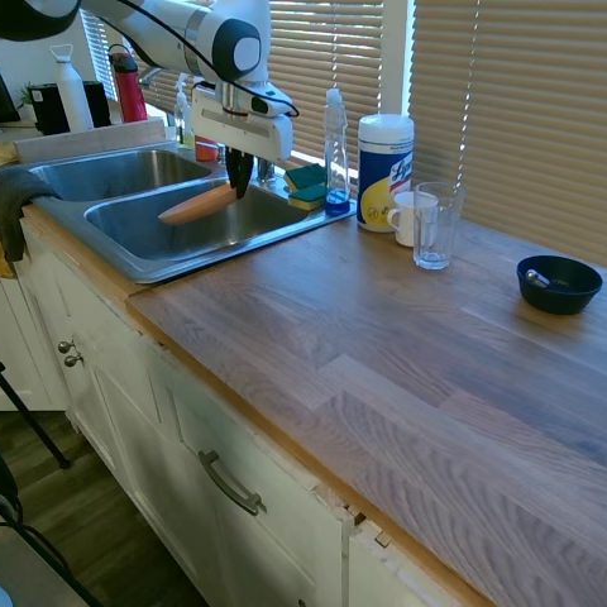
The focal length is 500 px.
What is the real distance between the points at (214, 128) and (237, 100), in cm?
9.6
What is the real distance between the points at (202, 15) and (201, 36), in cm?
2.8
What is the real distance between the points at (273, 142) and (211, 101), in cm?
13.4
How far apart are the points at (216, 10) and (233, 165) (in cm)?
27.3
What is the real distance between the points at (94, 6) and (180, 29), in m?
0.20
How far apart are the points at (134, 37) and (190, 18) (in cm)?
8.4
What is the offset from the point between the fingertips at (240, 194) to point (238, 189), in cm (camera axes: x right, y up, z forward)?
-0.1, 0.6, -1.7
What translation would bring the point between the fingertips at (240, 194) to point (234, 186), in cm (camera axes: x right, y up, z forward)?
-0.8, 1.1, -1.6
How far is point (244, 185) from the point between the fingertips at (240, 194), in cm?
2.4
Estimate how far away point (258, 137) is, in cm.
85.0
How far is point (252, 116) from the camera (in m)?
0.82
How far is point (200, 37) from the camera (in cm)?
68.0
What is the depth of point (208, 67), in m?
0.70
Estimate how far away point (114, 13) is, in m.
0.52
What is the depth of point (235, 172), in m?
0.92
